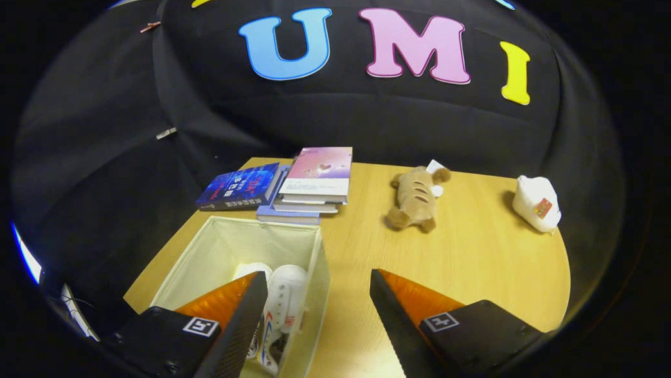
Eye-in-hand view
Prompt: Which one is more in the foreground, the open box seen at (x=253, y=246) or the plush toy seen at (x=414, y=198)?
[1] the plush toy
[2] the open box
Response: 2

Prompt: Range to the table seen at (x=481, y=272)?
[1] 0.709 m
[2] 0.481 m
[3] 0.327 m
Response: 3

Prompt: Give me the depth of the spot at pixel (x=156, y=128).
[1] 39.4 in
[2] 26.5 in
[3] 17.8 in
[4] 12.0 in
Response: 2

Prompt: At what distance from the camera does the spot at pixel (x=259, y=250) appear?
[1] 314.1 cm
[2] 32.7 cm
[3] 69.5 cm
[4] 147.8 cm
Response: 2

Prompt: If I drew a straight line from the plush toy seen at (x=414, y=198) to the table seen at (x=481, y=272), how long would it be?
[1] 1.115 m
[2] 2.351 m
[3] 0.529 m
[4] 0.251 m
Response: 4

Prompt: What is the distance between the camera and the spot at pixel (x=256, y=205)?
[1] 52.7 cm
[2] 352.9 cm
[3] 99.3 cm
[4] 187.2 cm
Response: 1

